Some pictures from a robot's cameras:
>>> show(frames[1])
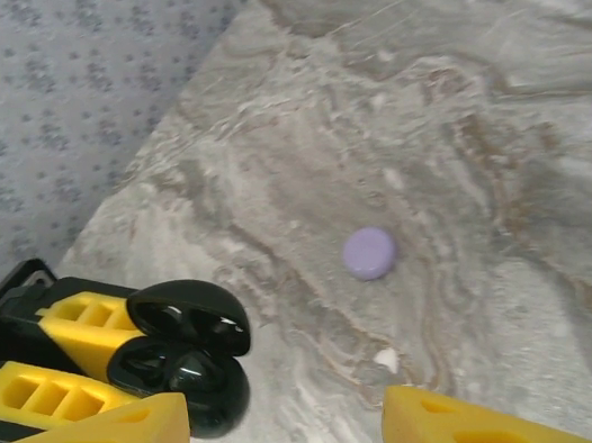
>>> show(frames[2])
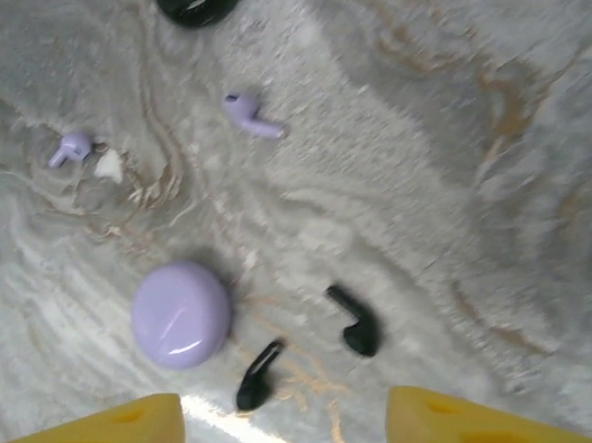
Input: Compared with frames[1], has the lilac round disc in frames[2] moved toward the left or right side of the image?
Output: left
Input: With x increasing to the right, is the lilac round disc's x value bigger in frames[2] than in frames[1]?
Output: no
